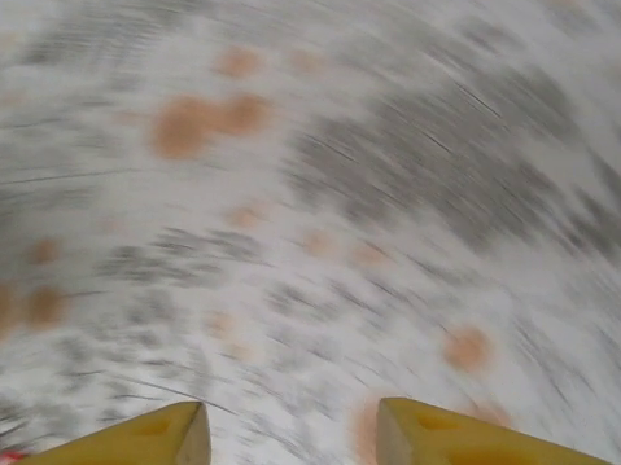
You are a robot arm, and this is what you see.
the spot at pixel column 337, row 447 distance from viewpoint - 247mm
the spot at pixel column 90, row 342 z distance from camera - 293mm
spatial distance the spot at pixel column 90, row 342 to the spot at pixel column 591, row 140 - 297mm
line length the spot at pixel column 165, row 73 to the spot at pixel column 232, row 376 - 206mm
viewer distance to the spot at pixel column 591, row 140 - 262mm
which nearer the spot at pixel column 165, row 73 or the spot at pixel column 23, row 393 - the spot at pixel column 23, row 393
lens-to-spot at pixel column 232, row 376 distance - 268mm
